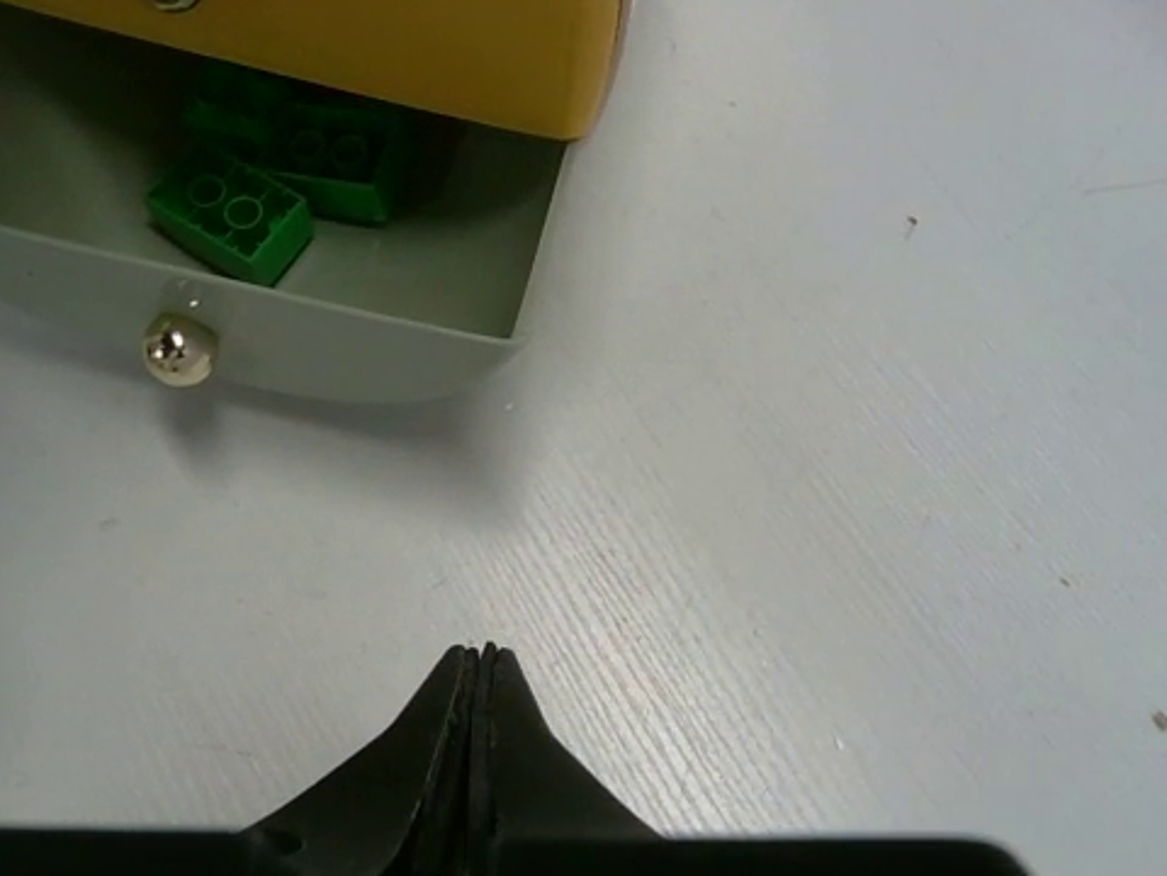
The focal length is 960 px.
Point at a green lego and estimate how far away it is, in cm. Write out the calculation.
Location: (220, 205)
Opposite edges: (171, 174), (296, 257)
Size in the image = sqrt((296 - 171)^2 + (257 - 174)^2) = 150 px
Physical size: about 5.6 cm
Depth = focal length * physical size / size in the image = 960 * 5.6 / 150 = 35.8 cm
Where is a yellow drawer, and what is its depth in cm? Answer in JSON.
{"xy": [502, 47], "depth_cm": 24.4}
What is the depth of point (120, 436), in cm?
35.3
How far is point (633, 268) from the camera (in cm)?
37.3
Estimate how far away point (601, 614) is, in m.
0.34
